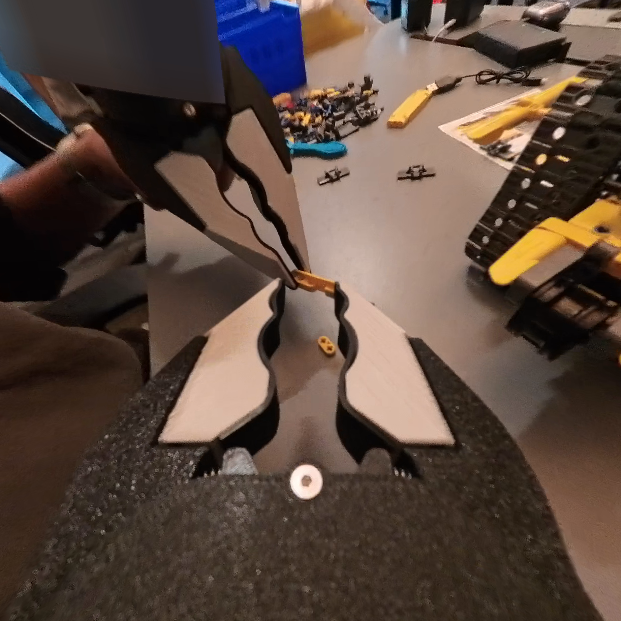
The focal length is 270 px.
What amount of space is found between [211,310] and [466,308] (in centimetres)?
20.5

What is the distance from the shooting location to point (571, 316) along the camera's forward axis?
99 millimetres

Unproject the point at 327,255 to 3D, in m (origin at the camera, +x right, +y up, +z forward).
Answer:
(0.016, 0.050, 0.249)

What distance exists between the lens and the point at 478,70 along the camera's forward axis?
1.286 feet

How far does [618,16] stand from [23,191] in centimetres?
74.9

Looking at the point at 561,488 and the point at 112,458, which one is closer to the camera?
the point at 112,458

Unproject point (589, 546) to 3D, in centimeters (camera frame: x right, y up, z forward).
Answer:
(11.9, -10.0, 11.5)

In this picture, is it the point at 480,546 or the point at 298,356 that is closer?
the point at 480,546

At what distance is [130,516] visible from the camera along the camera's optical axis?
0.168 feet

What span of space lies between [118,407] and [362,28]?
37.56 inches

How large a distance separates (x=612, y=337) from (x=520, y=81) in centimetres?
42.1

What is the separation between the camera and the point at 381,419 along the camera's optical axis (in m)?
0.068

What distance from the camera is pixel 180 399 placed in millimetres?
73

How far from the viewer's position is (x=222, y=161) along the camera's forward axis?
0.177 m

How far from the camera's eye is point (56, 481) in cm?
13.2

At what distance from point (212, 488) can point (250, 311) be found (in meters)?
0.066

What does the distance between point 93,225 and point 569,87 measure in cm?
38.2

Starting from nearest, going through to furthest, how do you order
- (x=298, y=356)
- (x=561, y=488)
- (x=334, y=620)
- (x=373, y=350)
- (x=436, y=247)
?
1. (x=334, y=620)
2. (x=373, y=350)
3. (x=561, y=488)
4. (x=298, y=356)
5. (x=436, y=247)

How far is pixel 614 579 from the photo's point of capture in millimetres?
108

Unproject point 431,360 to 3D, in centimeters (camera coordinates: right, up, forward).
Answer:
(3.8, -1.6, 8.5)

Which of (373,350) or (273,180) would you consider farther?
(273,180)

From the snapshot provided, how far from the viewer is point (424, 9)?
1.759 feet

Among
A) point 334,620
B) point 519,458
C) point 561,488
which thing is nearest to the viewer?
point 334,620
